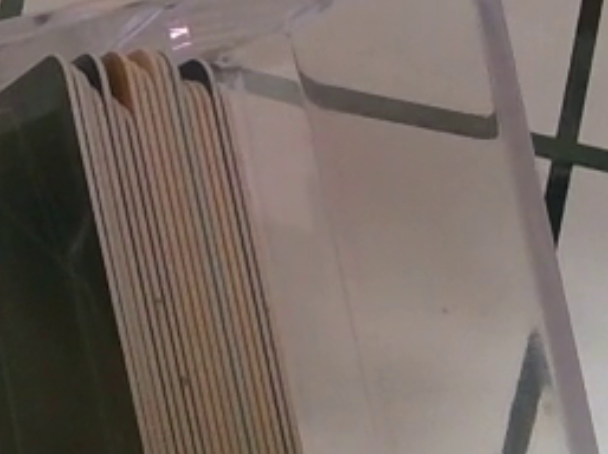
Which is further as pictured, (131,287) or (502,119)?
(502,119)

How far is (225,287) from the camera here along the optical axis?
10.3 centimetres

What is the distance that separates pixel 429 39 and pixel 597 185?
0.130 ft

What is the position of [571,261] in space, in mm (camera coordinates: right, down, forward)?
(47, 6, 170)

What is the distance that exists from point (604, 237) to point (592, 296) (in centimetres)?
1.1

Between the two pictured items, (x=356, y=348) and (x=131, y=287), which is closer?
(x=131, y=287)

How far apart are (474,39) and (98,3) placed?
0.217 feet

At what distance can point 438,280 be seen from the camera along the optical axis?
0.544 feet

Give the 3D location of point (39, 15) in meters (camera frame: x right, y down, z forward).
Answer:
(-0.045, -0.036, 0.153)

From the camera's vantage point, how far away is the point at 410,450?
16.5cm

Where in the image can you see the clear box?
(403, 76)

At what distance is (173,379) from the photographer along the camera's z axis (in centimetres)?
10.1

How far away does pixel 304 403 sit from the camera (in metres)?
0.162

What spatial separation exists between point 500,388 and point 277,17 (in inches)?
2.96

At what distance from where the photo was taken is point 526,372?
16.8 cm

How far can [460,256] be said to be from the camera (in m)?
0.166

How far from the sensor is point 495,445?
0.550 ft
